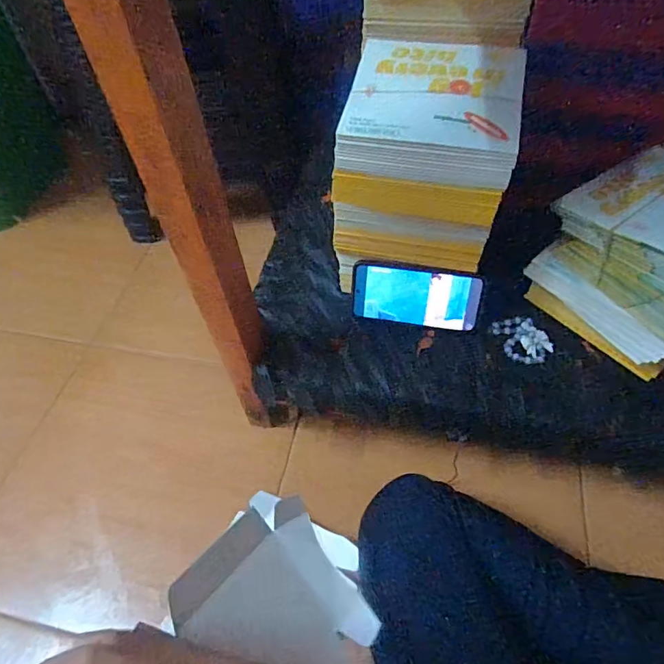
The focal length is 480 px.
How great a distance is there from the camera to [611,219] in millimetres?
496

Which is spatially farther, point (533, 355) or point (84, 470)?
point (84, 470)

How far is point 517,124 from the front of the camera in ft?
1.509

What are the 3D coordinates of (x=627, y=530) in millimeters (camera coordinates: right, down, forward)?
(367, 247, 597)

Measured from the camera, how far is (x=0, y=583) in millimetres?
591

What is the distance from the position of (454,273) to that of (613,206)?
0.175m

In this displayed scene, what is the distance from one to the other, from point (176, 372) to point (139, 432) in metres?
0.111

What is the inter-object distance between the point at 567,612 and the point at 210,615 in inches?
15.87

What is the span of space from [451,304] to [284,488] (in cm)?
33.7

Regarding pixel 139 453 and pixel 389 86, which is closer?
pixel 389 86

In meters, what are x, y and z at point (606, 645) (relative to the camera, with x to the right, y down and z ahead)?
(0.294, 0.336, 0.513)

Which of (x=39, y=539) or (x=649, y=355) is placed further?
(x=39, y=539)

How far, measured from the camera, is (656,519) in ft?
1.917

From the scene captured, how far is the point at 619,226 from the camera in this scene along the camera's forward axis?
0.485m

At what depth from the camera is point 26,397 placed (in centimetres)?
75.8

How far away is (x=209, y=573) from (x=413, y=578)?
0.798 feet

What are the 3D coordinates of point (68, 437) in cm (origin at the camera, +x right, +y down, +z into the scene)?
(-40.1, 16.0, 72.1)

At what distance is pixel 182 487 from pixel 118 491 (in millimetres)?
88

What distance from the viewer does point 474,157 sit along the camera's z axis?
0.466 metres

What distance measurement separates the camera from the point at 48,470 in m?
0.685

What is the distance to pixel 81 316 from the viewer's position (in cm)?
88.3

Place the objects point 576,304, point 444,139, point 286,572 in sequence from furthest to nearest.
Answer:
point 576,304
point 444,139
point 286,572

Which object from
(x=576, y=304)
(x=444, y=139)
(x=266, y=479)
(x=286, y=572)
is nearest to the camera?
(x=286, y=572)
